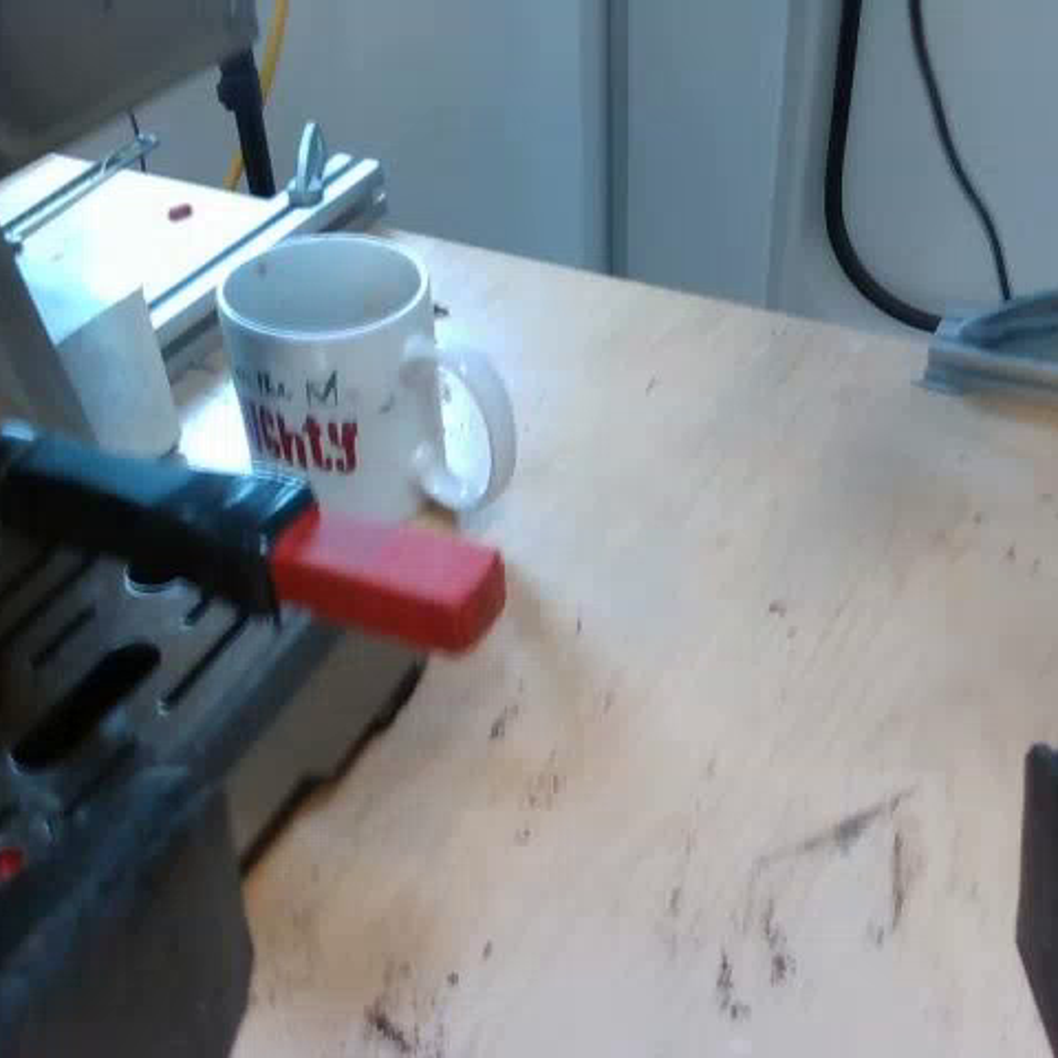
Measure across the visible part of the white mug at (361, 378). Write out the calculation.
True size ~ 9.7 cm
Edges: (242, 407), (476, 352)
Size in the image = sqrt((476 - 242)**2 + (407 - 352)**2) = 240 px
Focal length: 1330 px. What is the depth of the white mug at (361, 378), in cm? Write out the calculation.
Depth = focal length * true size / size in the image = 1330 * 9.7 / 240 = 53.8 cm
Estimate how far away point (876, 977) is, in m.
0.392
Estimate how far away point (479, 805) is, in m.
0.441
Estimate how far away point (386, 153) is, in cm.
147.4
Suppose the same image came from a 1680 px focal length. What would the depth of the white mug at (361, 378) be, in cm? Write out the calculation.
Depth = focal length * true size / size in the image = 1680 * 9.7 / 240 = 67.9 cm
